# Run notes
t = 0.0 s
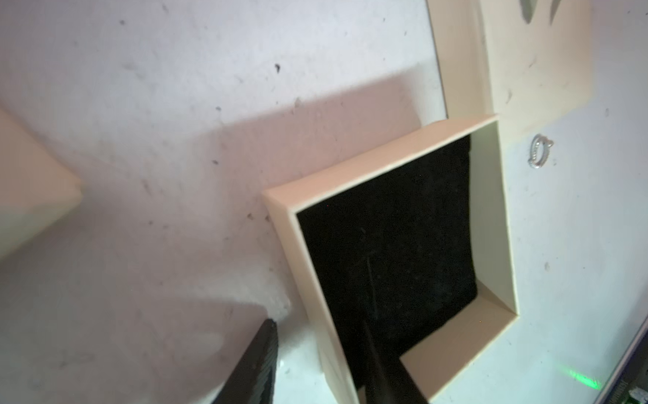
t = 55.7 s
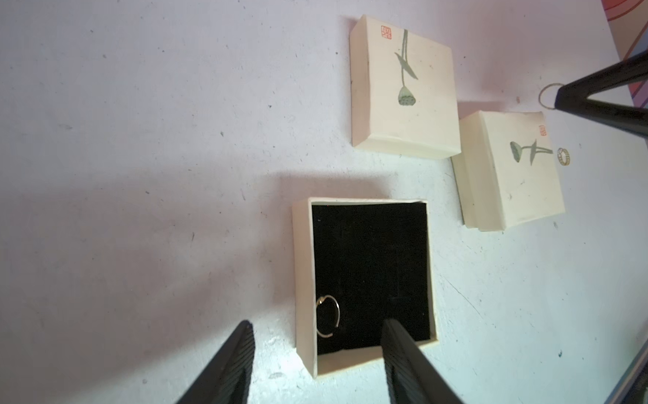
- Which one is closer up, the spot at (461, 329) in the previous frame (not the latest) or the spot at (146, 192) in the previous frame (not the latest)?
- The spot at (146, 192) in the previous frame (not the latest)
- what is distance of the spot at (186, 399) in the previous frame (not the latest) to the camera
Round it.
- About 0.09 m
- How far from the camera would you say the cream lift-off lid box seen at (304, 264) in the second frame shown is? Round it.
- About 0.14 m
